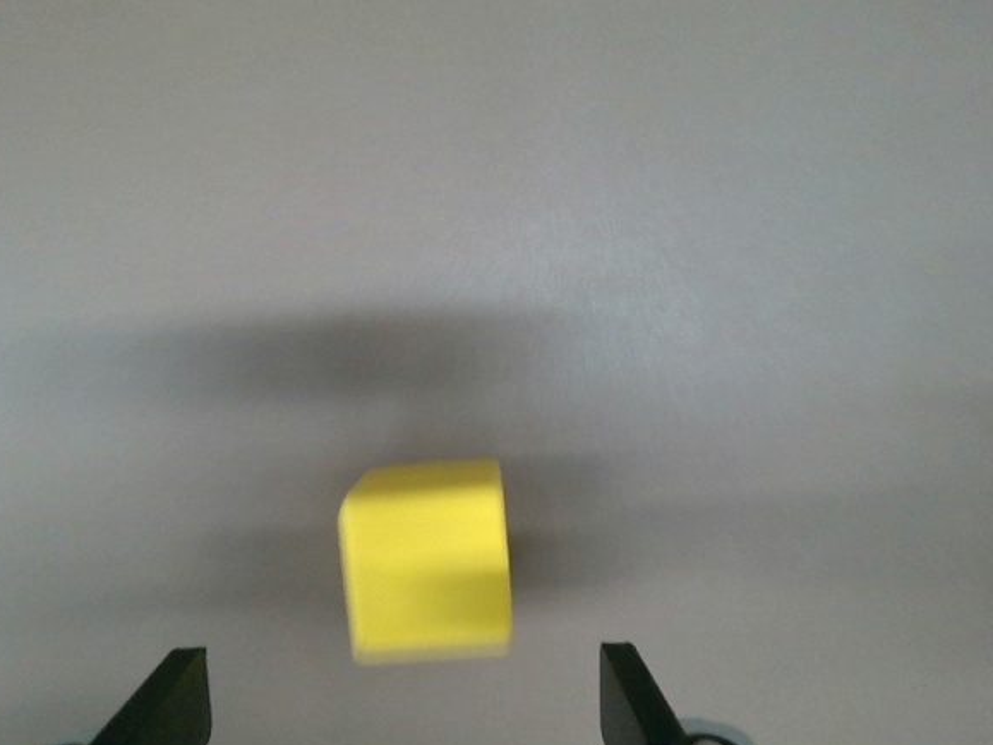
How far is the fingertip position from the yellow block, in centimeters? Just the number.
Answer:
4.6
